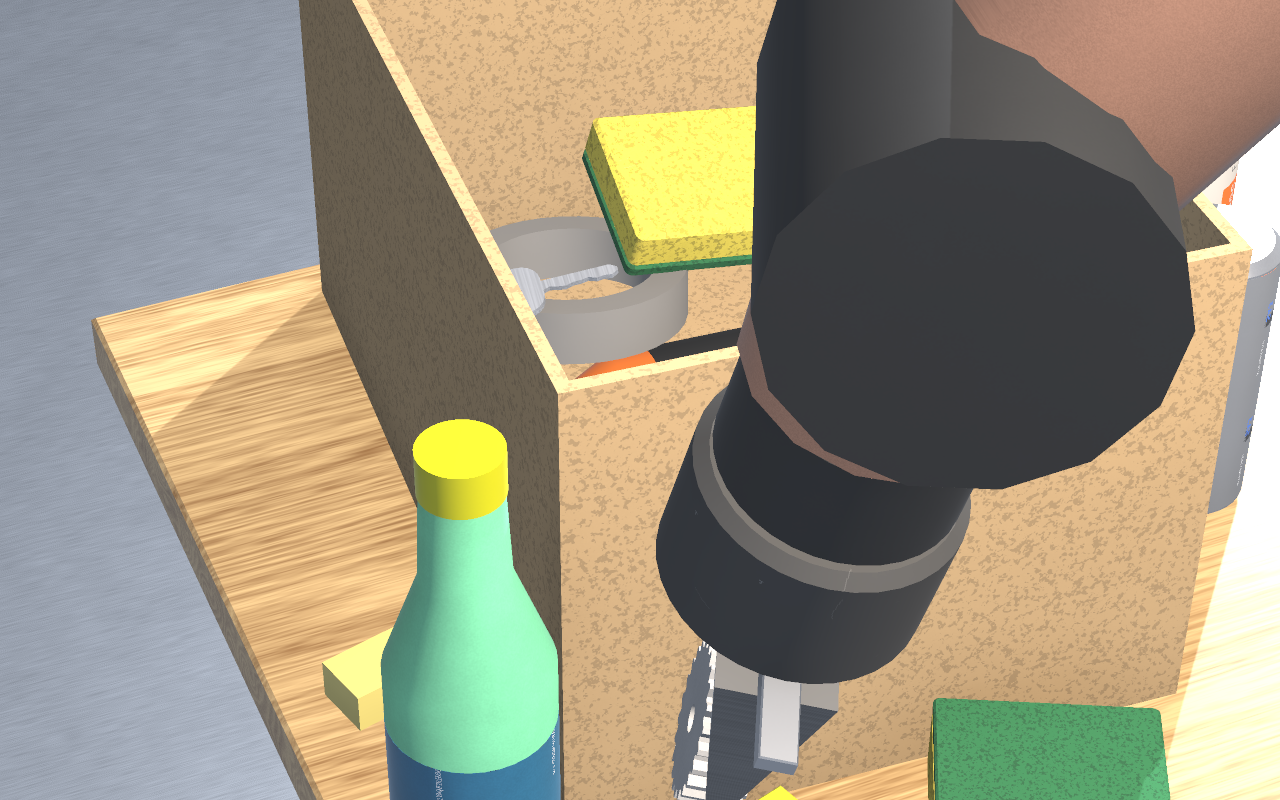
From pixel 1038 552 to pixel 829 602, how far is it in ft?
1.010

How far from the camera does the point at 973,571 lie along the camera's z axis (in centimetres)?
105.2

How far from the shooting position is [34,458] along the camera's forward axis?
2.562 metres

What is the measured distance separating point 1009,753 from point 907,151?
47.7 centimetres

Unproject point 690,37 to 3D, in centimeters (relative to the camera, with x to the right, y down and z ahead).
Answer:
(2.4, -17.1, 132.6)

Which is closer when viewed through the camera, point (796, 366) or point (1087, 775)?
point (796, 366)

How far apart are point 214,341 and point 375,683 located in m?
0.266

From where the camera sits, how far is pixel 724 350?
3.120ft

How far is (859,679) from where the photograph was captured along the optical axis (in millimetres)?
1067

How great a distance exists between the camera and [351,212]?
4.039ft

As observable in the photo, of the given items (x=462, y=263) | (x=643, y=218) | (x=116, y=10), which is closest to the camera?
(x=462, y=263)

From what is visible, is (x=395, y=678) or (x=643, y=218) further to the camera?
(x=643, y=218)

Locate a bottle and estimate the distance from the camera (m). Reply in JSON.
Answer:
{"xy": [468, 640], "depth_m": 0.916}

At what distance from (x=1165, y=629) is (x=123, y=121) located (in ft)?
6.833

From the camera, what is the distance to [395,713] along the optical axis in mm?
940

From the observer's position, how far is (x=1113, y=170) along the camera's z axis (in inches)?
24.89

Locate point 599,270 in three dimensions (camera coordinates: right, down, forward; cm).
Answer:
(-1.7, -5.6, 120.4)

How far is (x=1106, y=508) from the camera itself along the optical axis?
1.056 meters
